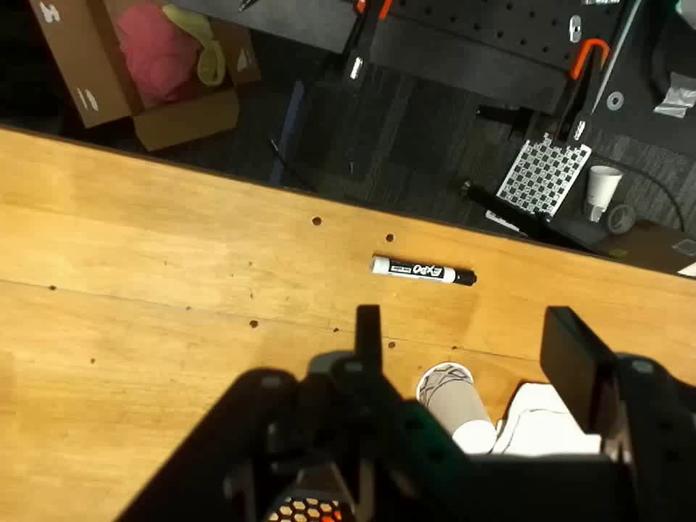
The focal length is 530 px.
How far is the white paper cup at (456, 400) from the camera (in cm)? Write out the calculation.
True size ≈ 11.1 cm
Edges: (429, 369), (494, 442)
Apparent size = √((494 - 429)² + (442 - 369)²) = 98 px
Distance = focal length × true size / apparent size = 530 × 11.1 / 98 = 60.0 cm
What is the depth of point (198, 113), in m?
1.15
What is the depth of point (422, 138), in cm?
138.7
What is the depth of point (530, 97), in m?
0.54
